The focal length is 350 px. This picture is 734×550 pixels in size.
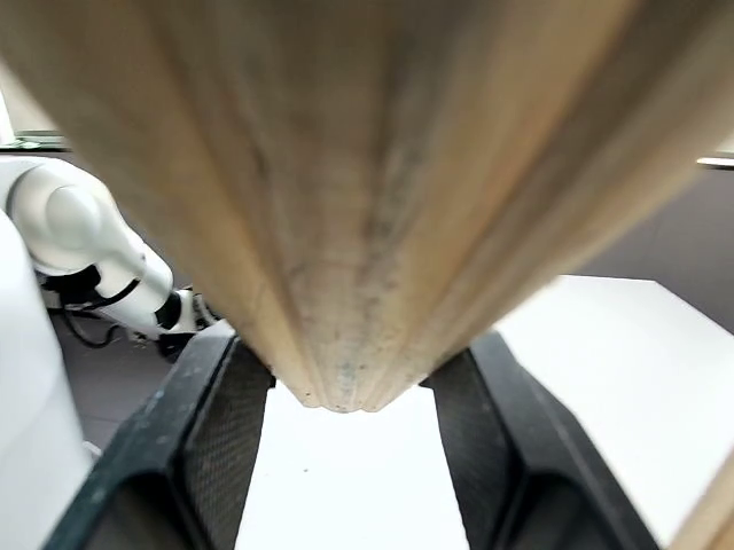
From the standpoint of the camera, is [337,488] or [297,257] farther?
[337,488]

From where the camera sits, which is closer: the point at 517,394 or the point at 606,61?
the point at 606,61

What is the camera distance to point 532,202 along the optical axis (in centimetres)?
3.9

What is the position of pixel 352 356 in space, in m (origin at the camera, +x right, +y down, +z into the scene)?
(-0.002, 0.013, 0.071)

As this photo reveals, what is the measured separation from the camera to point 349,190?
0.038m

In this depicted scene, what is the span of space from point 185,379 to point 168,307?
38.3cm

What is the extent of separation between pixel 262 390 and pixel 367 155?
6.5cm

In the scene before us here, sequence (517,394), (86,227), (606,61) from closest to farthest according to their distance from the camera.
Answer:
(606,61)
(517,394)
(86,227)

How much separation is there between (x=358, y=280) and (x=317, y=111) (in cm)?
2.1

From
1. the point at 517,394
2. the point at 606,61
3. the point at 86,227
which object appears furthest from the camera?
the point at 86,227

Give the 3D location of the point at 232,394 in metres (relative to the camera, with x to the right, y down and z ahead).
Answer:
(-0.025, 0.019, 0.068)

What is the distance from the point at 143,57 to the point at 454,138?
0.103 ft

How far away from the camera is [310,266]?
46 mm

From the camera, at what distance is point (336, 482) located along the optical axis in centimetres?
35.3

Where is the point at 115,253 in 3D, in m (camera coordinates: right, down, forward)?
(-0.234, -0.039, 0.332)

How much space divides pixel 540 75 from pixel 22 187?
0.379 meters

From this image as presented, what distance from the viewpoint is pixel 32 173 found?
278 mm

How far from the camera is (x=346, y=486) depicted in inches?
13.74

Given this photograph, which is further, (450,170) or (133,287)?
(133,287)

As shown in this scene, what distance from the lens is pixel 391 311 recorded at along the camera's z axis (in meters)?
0.056

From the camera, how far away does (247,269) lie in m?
0.048

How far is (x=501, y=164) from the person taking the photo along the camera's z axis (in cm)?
3.7
